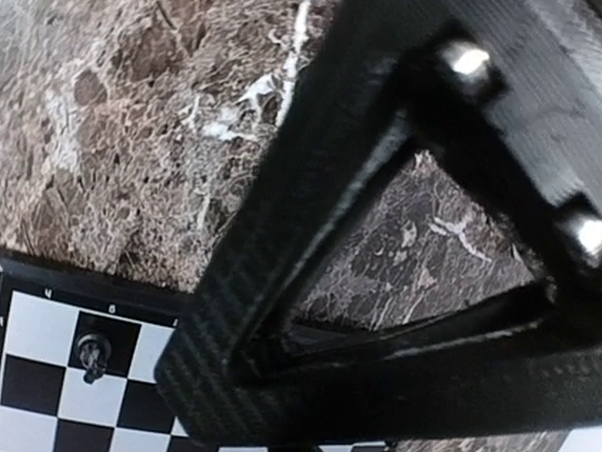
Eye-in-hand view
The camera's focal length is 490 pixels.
1. What's the z-distance of pixel (x=30, y=273) from the camera (cm)? Digits only.
19.9
2. With pixel (x=236, y=395) as zero, what's the depth of pixel (x=42, y=155) (cm)? Digits only.
13.7
3. Estimate how far from the lens pixel (x=173, y=66) is. I need it in cm. Digits only.
21.8
4. Pixel (x=388, y=319) — depth (cm)? Digits only.
31.0
5. Checking: how far is pixel (x=265, y=65) from my camera right now (cm)? Digits only.
23.6
6. Work out how far pixel (x=265, y=65) is from pixel (x=30, y=273). I need it in cm. Digits only.
15.0
